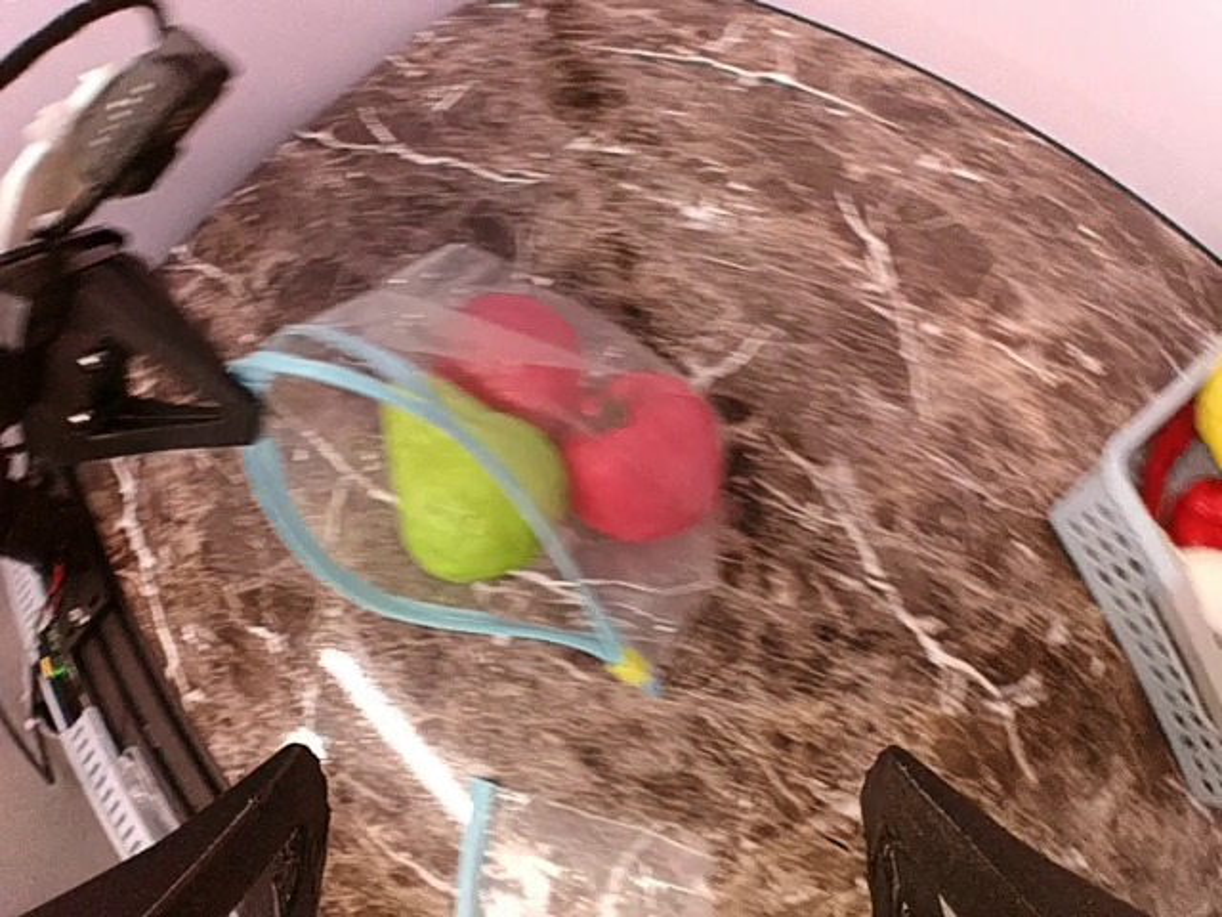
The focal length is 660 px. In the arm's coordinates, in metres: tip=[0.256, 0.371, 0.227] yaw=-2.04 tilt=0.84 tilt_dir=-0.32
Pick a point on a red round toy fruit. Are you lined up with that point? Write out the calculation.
Red round toy fruit: at (642, 463)
Going straight down, the gripper lands at: (674, 738)
Error right in the picture ≈ -0.006 m
Error up in the picture ≈ 0.114 m
Picture right, in the arm's axes = (cos(yaw), sin(yaw)) = (cos(-2.04), sin(-2.04)) = (-0.452, -0.892)
Picture up, in the arm's axes = (-sin(yaw), cos(yaw)) = (0.892, -0.452)
Move = error right · picture right + error up · picture up = -0.006 · (-0.452, -0.892) + 0.114 · (0.892, -0.452) = (0.104, -0.046) m
Goal = tip + move = (0.256, 0.371) + (0.104, -0.046) = (0.360, 0.325) m
Distance to move = √(0.104² + (-0.046)²) = 0.114 m
Lined up (within 0.02 m)? 0.114 ≥ 0.02, so no
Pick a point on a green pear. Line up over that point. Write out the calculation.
Green pear: at (464, 530)
Going straight down, the gripper lands at: (674, 738)
Error right in the picture ≈ -0.070 m
Error up in the picture ≈ 0.079 m
Picture right, in the arm's axes = (cos(yaw), sin(yaw)) = (cos(-2.04), sin(-2.04)) = (-0.452, -0.892)
Picture up, in the arm's axes = (-sin(yaw), cos(yaw)) = (0.892, -0.452)
Move = error right · picture right + error up · picture up = -0.070 · (-0.452, -0.892) + 0.079 · (0.892, -0.452) = (0.102, 0.027) m
Goal = tip + move = (0.256, 0.371) + (0.102, 0.027) = (0.358, 0.398) m
Distance to move = √(0.102² + 0.027²) = 0.106 m
Lined up to begin with (within 0.02 m)? 0.106 ≥ 0.02, so no
